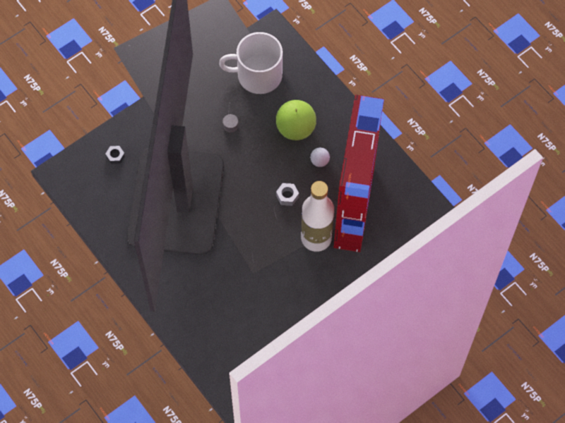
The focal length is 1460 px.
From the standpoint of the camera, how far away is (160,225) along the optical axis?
2.653m

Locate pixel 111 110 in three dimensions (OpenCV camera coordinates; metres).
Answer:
(-0.452, -0.269, 3.872)

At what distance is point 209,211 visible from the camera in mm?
2881

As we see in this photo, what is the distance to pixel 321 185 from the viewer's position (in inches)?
104.76

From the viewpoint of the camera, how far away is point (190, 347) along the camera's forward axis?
277.9 centimetres

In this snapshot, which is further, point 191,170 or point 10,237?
point 10,237

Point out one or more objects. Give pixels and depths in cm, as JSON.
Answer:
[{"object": "box", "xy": [357, 172], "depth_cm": 260.2}, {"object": "nut", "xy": [287, 188], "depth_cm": 289.9}]

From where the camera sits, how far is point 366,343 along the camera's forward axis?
266.2 cm

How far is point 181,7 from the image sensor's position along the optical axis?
8.699 feet

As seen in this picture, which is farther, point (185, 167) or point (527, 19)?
point (527, 19)

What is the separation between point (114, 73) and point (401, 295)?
1.600 m

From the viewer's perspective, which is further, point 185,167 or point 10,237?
point 10,237

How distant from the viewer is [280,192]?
2.886 m

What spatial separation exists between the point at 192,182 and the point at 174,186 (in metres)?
0.140

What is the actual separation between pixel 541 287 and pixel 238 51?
45.85 inches

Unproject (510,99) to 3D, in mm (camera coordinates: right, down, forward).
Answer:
(608, -298, 3888)

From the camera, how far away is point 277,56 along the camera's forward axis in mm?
2991

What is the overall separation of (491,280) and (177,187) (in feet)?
2.218
